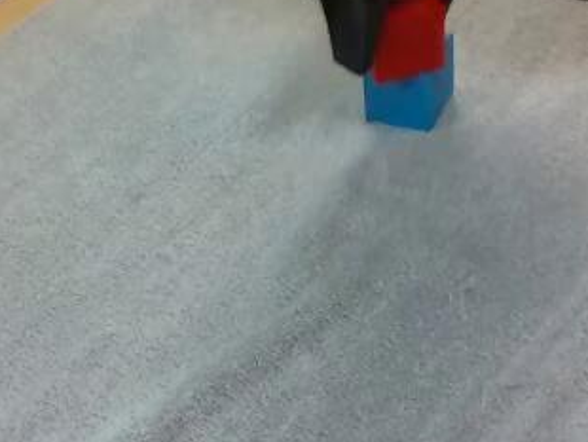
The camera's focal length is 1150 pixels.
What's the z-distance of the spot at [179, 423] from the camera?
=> Somewhere near 48.2 cm.
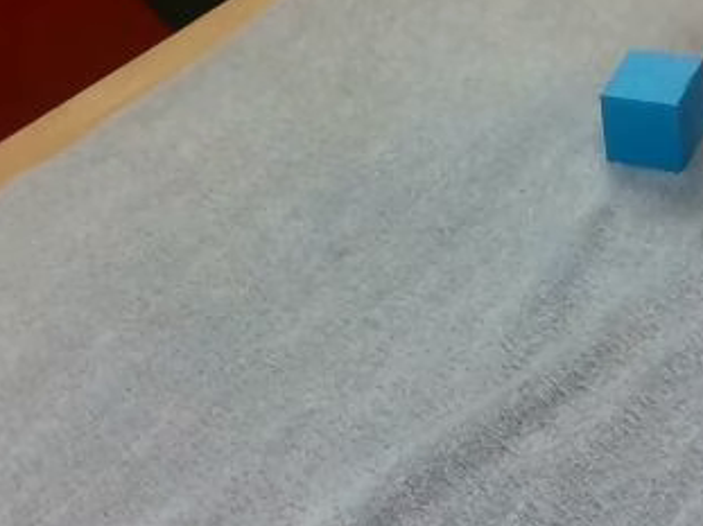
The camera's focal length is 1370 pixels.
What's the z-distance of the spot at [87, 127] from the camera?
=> Somewhere near 72.0 cm.
